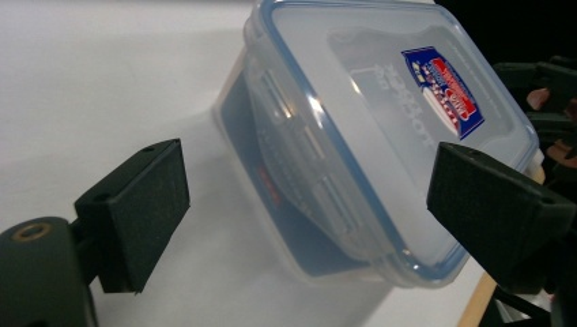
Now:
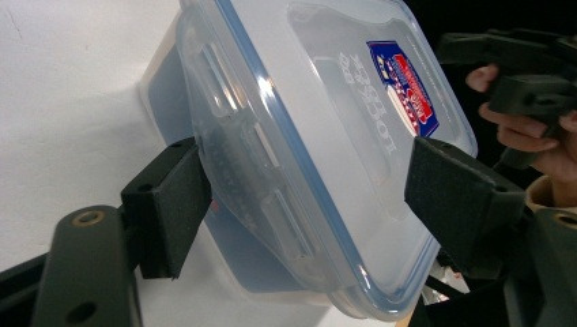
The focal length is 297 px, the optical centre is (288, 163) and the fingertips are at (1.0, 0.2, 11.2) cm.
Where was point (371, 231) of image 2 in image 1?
[412, 214]
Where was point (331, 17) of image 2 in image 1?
[367, 35]
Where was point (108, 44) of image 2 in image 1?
[190, 78]
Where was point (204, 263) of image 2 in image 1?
[271, 253]
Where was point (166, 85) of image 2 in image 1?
[235, 104]
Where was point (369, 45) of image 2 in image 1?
[404, 54]
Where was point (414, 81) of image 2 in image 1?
[454, 81]
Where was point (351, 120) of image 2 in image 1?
[387, 120]
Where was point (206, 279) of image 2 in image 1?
[271, 268]
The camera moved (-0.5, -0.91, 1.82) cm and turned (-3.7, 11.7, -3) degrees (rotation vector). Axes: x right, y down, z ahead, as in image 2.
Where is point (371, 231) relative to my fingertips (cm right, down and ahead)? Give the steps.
Match in image 1: (412, 214)
Lens distortion: small
With the camera's turn undone = (412, 214) rotated by (3.7, -11.7, 3) degrees = (343, 196)
Parallax in y = 196 - 231 = -35 px
Pixels from centre = 196 - 163 = 33 px
Depth = (focal length · move down - pixels from centre · move ahead) / parallax = (297 · (-0.91) - 33 · 1.82) / (-35) = (-270.27 - 60.06) / (-35) = -330.33 / (-35) = 9.4 cm
Right of the camera = (x - centre x) · depth / focal length = (371 - 288) · 9.4 / 297 = 2.6 cm
Down from the camera = (y - centre y) · depth / focal length = (231 - 163) · 9.4 / 297 = 2.2 cm
From the fingertips = (right, down, depth) - fingertips = (2.6, 2.2, 9.4) - (1.0, 0.2, 11.2) = (1.6, 2.0, -1.8) cm
Is that point where the fingertips would close? maybe
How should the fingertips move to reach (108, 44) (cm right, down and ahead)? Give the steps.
Match in image 1: (190, 78)
Lens distortion: small, but the point shifts too little to triangulate reliably
Depth ≈ 12.5 cm
Right of the camera ≈ -7.7 cm
Down from the camera ≈ -5.1 cm
From the fingertips = (right, down, depth) - fingertips = (-7.7, -5.1, 12.5) - (1.0, 0.2, 11.2) = (-8.7, -5.3, 1.3) cm
Is that point where the fingertips would close? no
